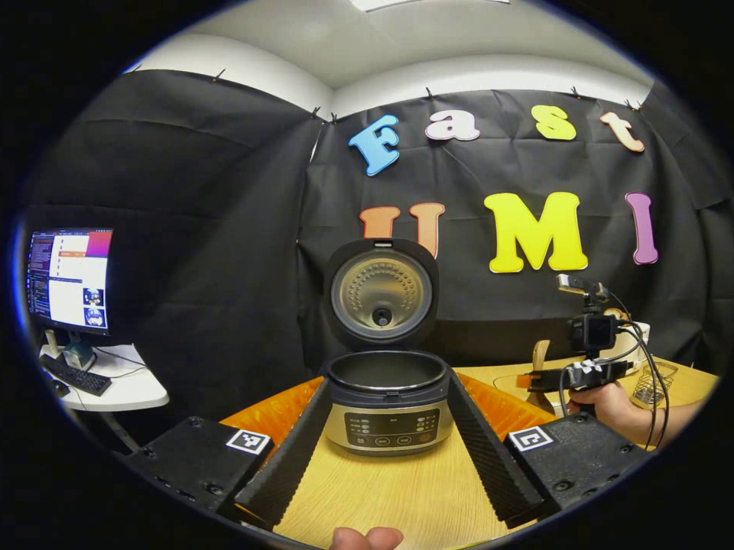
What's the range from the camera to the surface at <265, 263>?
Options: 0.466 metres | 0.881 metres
0.881 metres
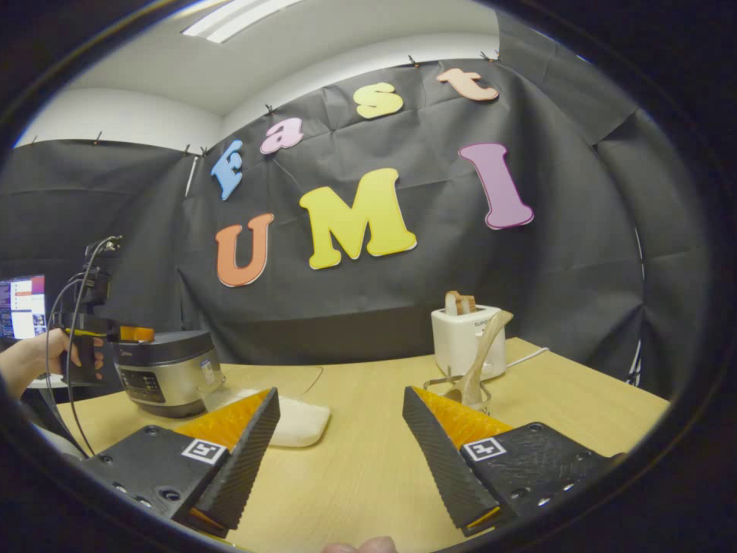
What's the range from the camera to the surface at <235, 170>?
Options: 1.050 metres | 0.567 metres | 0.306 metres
1.050 metres
